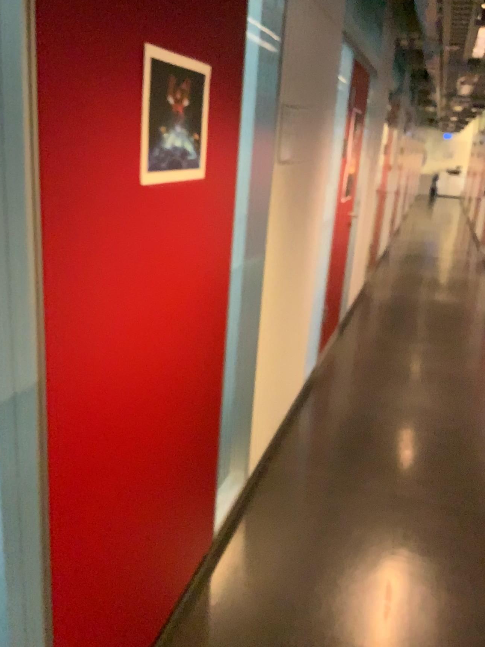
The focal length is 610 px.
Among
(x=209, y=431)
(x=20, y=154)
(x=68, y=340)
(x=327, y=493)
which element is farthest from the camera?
(x=327, y=493)

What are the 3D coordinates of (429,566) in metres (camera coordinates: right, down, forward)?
(0.74, 0.96, 2.42)

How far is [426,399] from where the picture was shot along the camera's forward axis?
411 centimetres

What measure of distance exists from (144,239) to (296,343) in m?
2.07

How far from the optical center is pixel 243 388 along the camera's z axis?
2.75 metres

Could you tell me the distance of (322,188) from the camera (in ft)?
11.4

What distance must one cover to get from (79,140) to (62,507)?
71 centimetres

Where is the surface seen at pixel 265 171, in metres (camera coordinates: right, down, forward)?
(0.09, -0.59, 2.39)

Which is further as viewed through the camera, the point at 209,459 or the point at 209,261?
the point at 209,459

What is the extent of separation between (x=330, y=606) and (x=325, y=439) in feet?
4.38

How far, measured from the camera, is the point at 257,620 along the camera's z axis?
2.09 m

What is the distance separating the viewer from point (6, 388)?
1.08m

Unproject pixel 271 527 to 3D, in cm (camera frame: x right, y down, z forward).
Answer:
(12, 87, 261)

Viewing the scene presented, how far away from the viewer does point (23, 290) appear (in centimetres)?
104

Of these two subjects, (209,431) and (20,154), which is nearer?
(20,154)

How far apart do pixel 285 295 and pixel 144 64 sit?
1786 mm

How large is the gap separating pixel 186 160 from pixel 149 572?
3.84 feet

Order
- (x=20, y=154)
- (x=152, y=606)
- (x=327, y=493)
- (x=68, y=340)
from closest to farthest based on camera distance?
(x=20, y=154), (x=68, y=340), (x=152, y=606), (x=327, y=493)

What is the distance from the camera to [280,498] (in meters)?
2.83

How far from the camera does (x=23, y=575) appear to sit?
118cm

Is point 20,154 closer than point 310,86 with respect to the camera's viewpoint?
Yes

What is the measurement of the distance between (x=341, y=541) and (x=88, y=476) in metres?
1.55

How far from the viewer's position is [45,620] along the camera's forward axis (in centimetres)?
125
